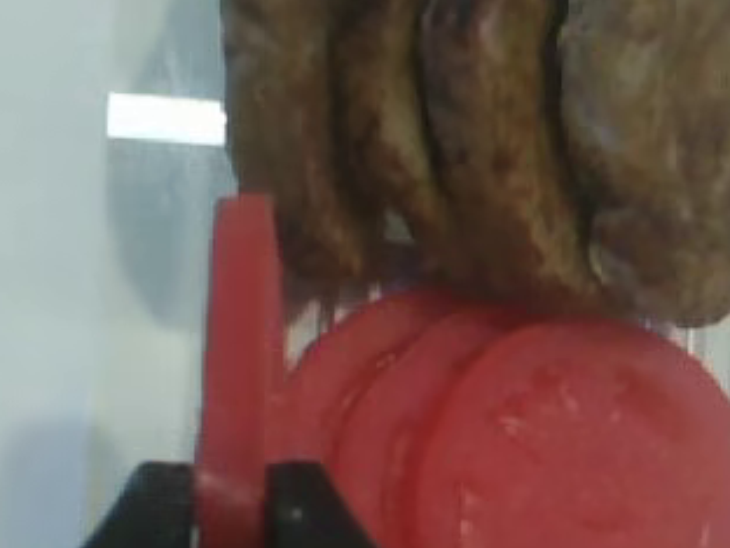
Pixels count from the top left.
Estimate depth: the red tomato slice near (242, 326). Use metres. About 0.116 m.
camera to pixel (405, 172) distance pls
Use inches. About 8.7 in.
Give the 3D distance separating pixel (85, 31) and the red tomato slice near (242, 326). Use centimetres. About 18.2 cm.
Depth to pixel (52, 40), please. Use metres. About 0.276 m.
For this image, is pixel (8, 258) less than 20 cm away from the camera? No.
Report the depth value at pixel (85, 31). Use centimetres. About 27.7 cm.
